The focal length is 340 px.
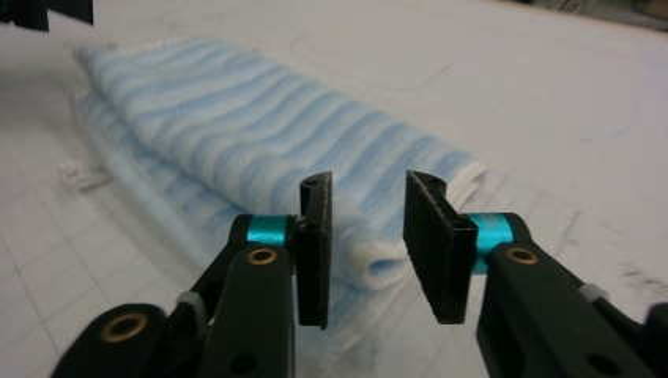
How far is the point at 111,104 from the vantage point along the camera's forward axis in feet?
0.743

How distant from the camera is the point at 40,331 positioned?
0.479ft

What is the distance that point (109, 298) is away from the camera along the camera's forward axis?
0.509ft

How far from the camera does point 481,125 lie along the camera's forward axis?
233mm

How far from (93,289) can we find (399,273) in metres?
0.142

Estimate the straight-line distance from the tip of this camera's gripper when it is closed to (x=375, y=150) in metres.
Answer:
0.097

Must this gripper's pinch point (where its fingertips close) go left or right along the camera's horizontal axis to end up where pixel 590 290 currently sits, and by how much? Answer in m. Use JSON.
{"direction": "right", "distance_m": 0.039}

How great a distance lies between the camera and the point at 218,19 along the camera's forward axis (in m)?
0.391

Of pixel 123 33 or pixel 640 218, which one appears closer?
pixel 640 218

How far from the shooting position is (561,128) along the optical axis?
0.745 ft

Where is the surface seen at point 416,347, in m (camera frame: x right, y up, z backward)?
(0.033, -0.063, -0.136)

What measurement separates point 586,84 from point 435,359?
0.823ft

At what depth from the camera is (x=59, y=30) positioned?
15.31 inches

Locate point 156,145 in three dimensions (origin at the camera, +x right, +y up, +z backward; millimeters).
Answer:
(-102, 25, -196)

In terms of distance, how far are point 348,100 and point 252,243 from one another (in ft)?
0.593

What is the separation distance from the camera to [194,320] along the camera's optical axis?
6.1cm

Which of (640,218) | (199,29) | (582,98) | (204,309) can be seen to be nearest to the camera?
(204,309)

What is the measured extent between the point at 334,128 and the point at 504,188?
0.351 feet

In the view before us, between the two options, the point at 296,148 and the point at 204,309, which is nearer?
the point at 204,309

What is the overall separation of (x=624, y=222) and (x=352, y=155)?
0.145 metres

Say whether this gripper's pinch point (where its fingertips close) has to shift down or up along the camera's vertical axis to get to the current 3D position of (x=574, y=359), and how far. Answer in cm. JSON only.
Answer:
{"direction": "down", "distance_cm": 1.6}

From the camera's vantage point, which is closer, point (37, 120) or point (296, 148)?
point (296, 148)

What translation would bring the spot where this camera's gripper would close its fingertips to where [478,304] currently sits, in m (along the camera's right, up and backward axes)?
(0.051, -0.041, -0.028)

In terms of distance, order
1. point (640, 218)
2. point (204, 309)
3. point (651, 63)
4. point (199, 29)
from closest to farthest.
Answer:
point (204, 309) → point (640, 218) → point (651, 63) → point (199, 29)

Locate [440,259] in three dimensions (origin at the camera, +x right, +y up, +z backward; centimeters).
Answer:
(2.4, -1.6, -7.5)

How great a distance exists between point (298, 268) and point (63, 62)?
0.389 m

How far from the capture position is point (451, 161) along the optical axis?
18.7cm
